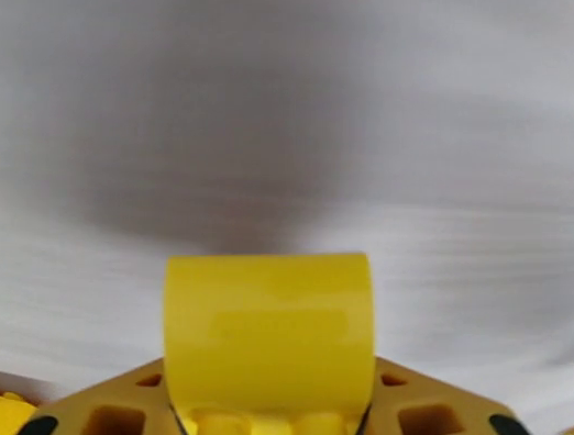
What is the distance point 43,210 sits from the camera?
0.097 meters

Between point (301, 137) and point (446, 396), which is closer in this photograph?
point (446, 396)

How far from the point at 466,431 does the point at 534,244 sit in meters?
0.086

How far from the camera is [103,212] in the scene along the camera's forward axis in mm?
99

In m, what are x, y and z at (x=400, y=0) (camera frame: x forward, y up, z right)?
(0.079, 0.040, 0.022)

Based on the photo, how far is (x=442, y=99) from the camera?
0.093m

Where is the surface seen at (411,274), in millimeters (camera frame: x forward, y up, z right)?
(126, -16, 35)

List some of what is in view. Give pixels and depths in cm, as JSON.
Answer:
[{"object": "yellow brick", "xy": [268, 321], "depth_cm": 6.9}]

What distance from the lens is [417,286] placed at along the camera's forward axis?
130mm

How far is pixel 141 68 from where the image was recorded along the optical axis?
80 mm

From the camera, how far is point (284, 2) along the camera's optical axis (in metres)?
0.076

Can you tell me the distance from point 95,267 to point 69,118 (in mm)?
42

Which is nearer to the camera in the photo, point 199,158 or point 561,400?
point 199,158

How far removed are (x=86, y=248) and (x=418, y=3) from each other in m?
0.093

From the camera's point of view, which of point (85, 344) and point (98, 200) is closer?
point (98, 200)

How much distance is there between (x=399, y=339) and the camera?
0.479 ft

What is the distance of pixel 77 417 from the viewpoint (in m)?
0.063

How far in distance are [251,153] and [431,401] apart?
61mm
